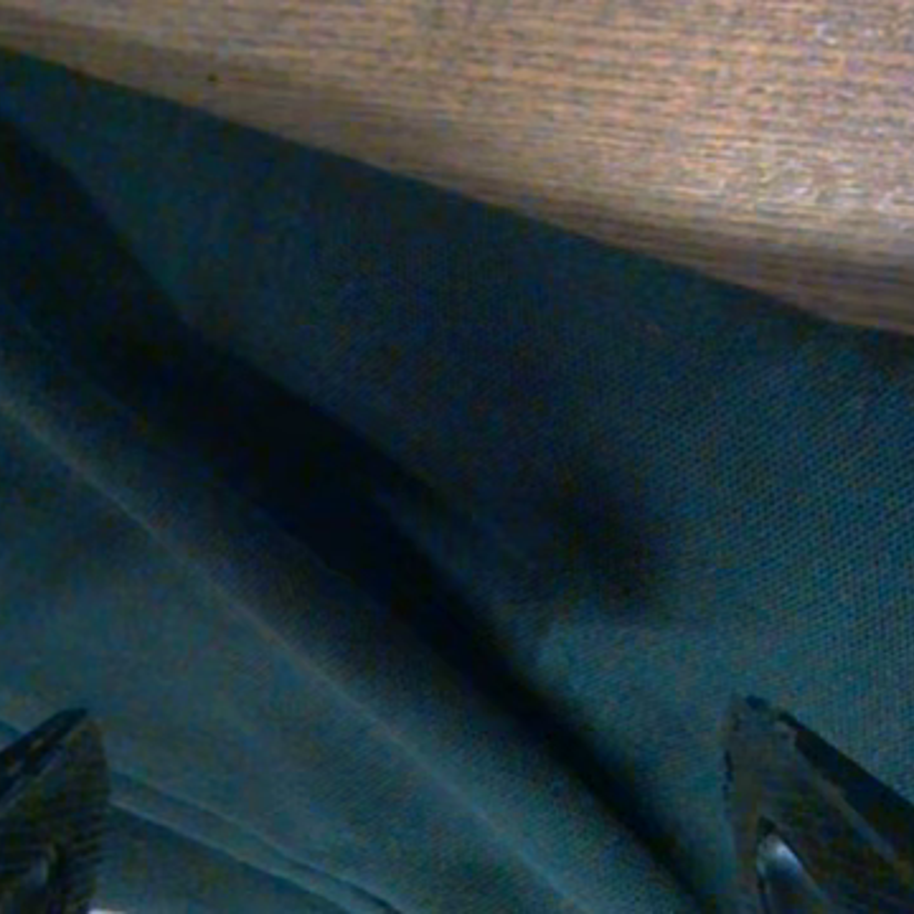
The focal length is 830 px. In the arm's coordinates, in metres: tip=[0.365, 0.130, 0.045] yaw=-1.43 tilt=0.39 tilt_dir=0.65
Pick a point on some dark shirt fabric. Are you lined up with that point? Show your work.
Dark shirt fabric: pixel (112, 415)
Where the gripper would land: (430, 651)
Gap right in the picture ≈ -0.054 m
Gap up in the picture ≈ 0.038 m
Picture right, in the arm's axes = (cos(yaw), sin(yaw)) = (cos(-1.43), sin(-1.43)) = (0.140, -0.990)
Picture up, in the arm's axes = (-sin(yaw), cos(yaw)) = (0.990, 0.140)
Move = gap right × picture right + gap up × picture up = -0.054 × (0.140, -0.990) + 0.038 × (0.990, 0.140) = (0.030, 0.059) m
Goal = tip + move = (0.365, 0.130) + (0.030, 0.059) = (0.395, 0.189) m
Distance to move = √(0.030² + 0.059²) = 0.066 m
Lined up (within 0.02 m)? 0.066 ≥ 0.02, so no
